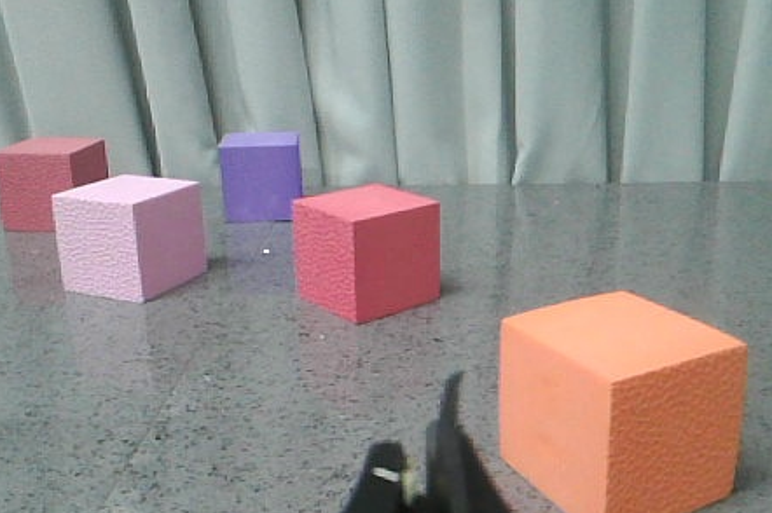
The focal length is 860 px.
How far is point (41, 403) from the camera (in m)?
0.39
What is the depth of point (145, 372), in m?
0.42
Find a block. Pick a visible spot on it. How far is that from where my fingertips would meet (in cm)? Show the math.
Where the fingertips would meet: at (428, 505), depth ≈ 11.7 cm
Block: at (624, 389), depth ≈ 26.8 cm
Forward = object depth - fingertip depth = 26.8 - 11.7 = 15.1 cm
Right of the fingertips ≈ 6.5 cm
Down from the fingertips ≈ 0.6 cm
Straight-line distance = sqrt(forward^2 + right^2 + down^2) = sqrt(15.1^2 + 6.5^2 + 0.6^2) = 16.5 cm
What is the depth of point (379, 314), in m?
0.48
